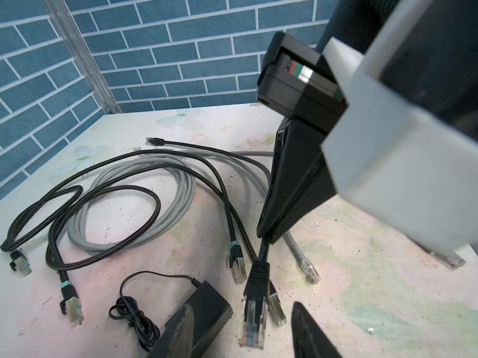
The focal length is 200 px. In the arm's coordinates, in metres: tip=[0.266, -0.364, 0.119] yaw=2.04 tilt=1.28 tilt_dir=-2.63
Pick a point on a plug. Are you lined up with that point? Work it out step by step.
Plug: pixel (251, 319)
Spot straight below the gripper: (240, 315)
Gap right in the image ≈ 0.006 m
Gap up in the image ≈ -0.002 m
Image right, in the arm's axes = (cos(yaw), sin(yaw)) = (cos(2.04), sin(2.04)) = (-0.452, 0.892)
Image up, in the arm's axes = (-sin(yaw), cos(yaw)) = (-0.892, -0.452)
Move = gap right × image right + gap up × image up = 0.006 × (-0.452, 0.892) + (-0.002) × (-0.892, -0.452) = (-0.001, 0.006) m
Target = tip + move = (0.266, -0.364) + (-0.001, 0.006) = (0.265, -0.358) m
Distance to move = √((-0.001)² + 0.006²) = 0.006 m
Lined up (within 0.02 m)? 0.006 < 0.02, so yes
